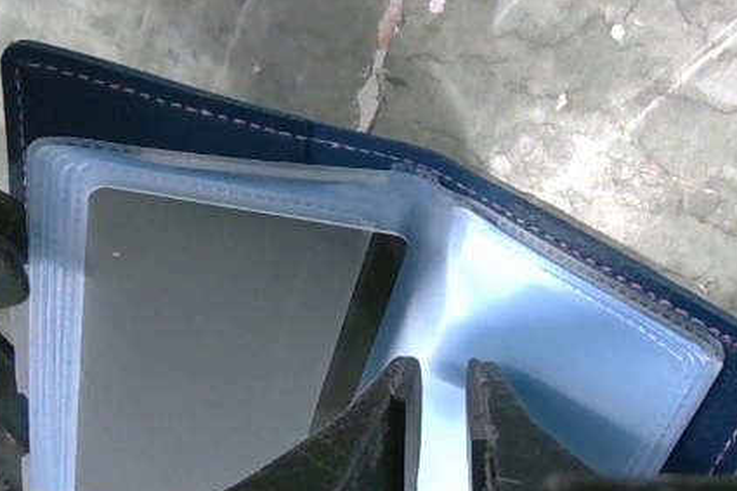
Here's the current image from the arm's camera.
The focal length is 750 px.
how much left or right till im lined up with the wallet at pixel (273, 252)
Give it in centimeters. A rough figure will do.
left: 3 centimeters
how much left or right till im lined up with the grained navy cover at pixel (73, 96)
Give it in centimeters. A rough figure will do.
left: 7 centimeters
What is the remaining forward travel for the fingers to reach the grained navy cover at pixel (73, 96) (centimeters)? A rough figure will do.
3 centimeters
